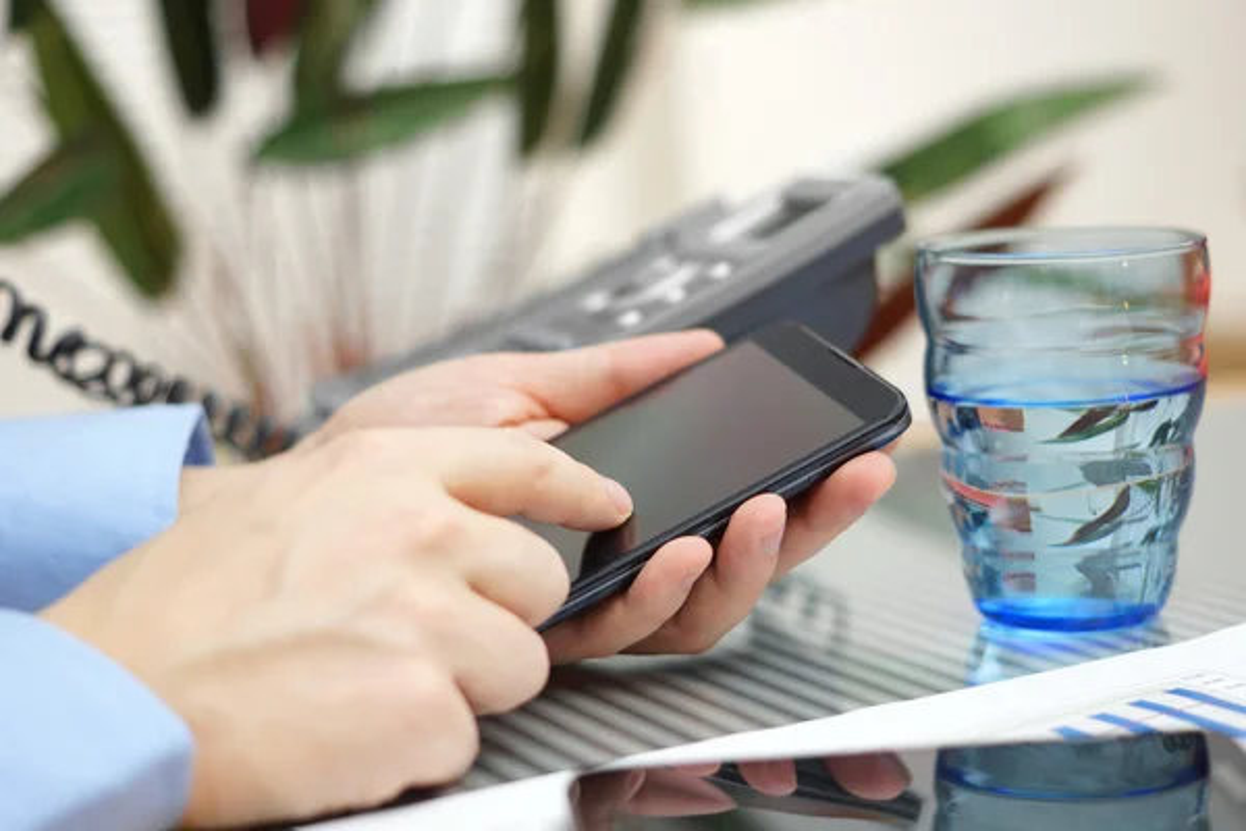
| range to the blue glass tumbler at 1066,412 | 598 millimetres |
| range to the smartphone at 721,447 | 607 millimetres |
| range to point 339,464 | 544 millimetres |
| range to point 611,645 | 593 millimetres |
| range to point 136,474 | 676 millimetres |
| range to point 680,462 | 606 millimetres |
